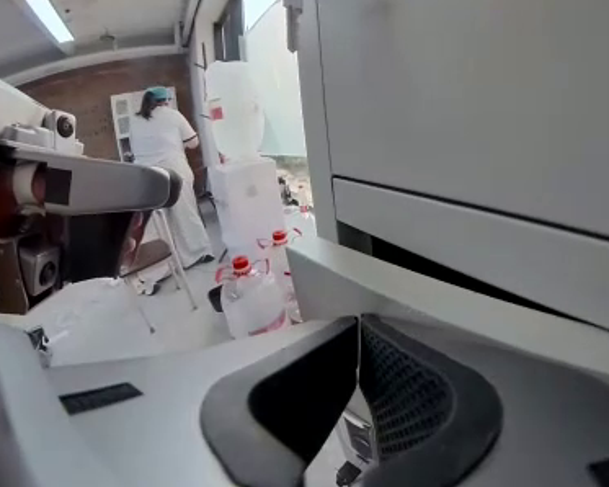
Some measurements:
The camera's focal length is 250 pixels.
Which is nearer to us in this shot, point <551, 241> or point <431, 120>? Point <551, 241>
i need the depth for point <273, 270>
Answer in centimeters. 105.4 centimetres
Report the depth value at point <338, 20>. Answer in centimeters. 9.6 centimetres
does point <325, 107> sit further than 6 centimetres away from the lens Yes
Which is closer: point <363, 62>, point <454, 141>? Point <454, 141>
